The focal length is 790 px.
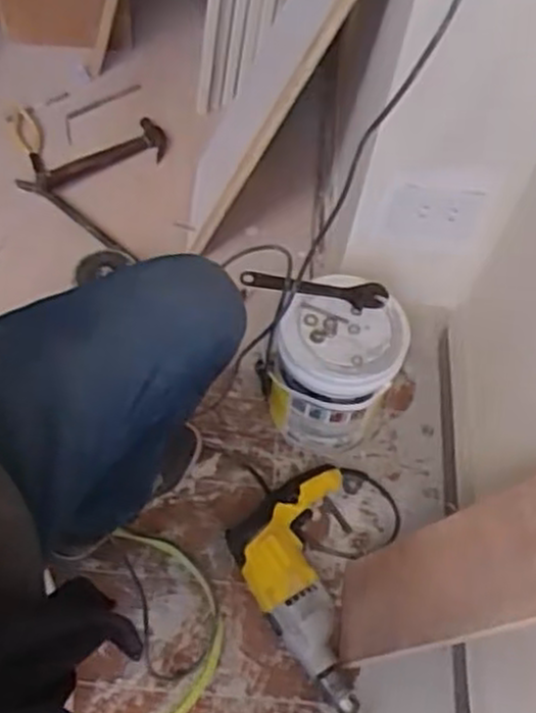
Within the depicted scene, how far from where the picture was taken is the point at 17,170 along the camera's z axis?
1.383 m

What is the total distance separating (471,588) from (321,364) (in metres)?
0.330

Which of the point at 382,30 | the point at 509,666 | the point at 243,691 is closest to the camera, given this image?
the point at 509,666

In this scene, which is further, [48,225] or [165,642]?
[48,225]

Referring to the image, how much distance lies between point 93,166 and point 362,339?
63.5 centimetres

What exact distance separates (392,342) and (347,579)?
12.34 inches

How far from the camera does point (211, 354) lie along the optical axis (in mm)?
754

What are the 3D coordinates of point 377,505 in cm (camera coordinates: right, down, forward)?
(15.5, 21.2, 112.2)

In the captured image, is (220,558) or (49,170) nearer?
(220,558)

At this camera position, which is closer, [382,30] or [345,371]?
[345,371]

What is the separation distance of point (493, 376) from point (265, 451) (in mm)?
346

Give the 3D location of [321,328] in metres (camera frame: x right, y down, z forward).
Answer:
(0.068, -0.035, 1.034)

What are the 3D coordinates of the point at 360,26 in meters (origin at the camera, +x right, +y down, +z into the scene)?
(0.124, -0.442, 1.106)

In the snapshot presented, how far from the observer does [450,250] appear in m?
1.111

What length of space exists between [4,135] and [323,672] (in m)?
1.068

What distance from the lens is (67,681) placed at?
1.391 ft

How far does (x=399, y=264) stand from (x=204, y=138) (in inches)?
19.49

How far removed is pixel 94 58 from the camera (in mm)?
1510

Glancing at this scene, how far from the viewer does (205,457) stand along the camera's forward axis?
1.149m

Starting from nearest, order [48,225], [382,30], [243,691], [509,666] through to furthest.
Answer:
[509,666], [243,691], [382,30], [48,225]

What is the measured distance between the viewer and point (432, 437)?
1.167 metres

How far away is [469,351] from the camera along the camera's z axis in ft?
3.414

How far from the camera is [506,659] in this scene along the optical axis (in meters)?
0.774
